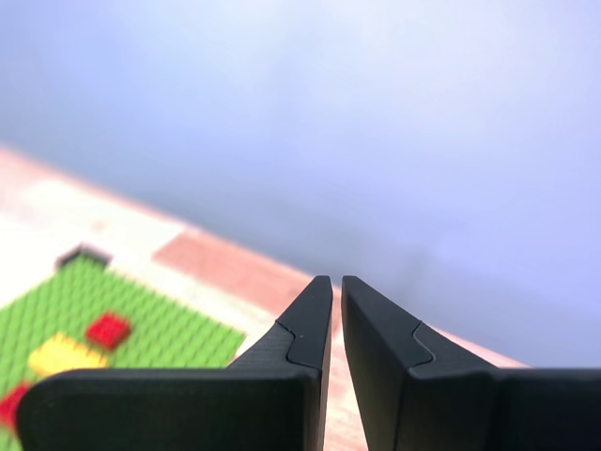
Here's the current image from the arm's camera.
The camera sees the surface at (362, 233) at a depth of 110.6 cm.
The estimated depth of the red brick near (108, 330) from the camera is 39.7 cm.
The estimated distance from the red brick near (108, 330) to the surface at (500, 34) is 86.7 cm.
